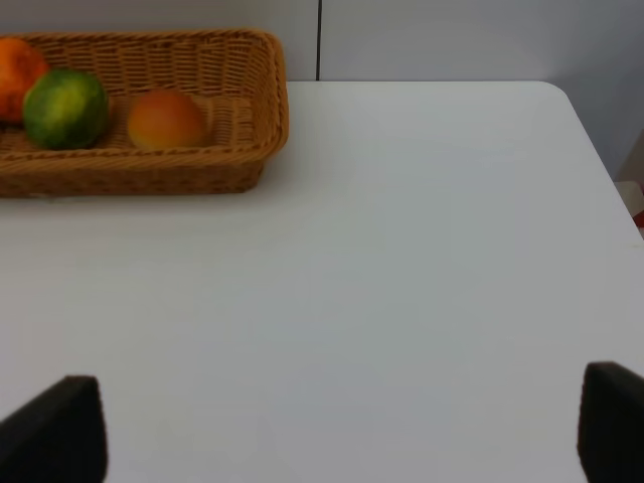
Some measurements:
Range to the tan basket near [202, 171]? Answer in a sentence. The depth of the tan basket near [202, 171] is 50.4 centimetres.
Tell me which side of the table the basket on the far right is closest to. The basket is at the left, not the right.
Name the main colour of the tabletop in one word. White
Estimate how far from the lens point [340, 467] is. Answer in a sentence. From the viewpoint of this photo, point [340, 467] is 37.4 centimetres away.
So how far away from us is point [600, 347] in this picture? Answer in a sentence. The distance between the lens and point [600, 347] is 43.3 centimetres.
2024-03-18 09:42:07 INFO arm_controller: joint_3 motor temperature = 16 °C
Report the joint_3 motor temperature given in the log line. The joint_3 motor temperature is 16 °C.
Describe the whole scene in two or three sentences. A mostly empty, pale tabletop fills the view, with a brown woven basket holding rounded, fruit-like items in the upper left. Dark gripper tips show at the lower left and right edges, and a grey surface is visible behind the table.
